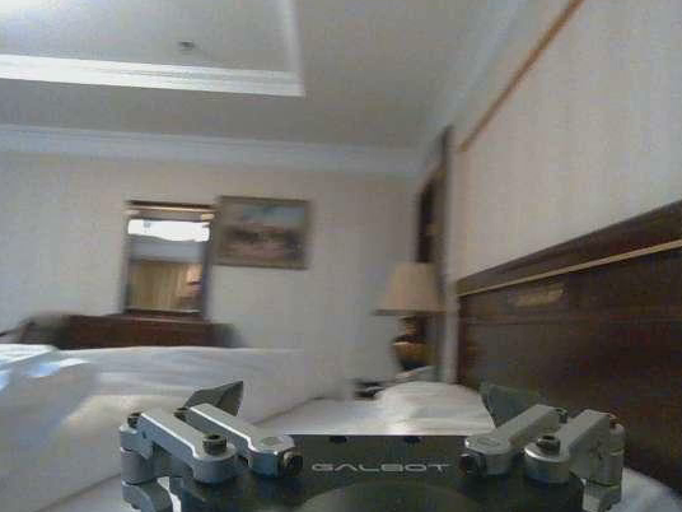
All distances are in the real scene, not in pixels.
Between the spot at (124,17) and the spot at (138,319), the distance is 2.0 m.
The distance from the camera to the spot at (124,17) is 2.9 m.
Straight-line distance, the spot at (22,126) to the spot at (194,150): 1.5 m.
